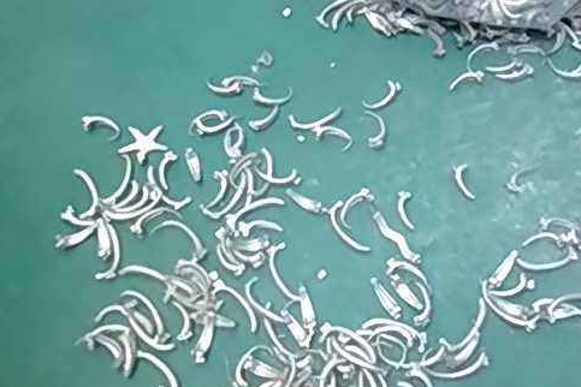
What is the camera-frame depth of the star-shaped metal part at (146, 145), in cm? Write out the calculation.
Edges: (118, 150), (167, 150)
Physical size parallel to the image plane ≈ 2.6 cm
Size in the image = 167 − 118 = 49 px
Focal length ≈ 700 px
Distance = focal length × physical size ÷ size in the image = 700 × 2.6 ÷ 49 = 37.1 cm
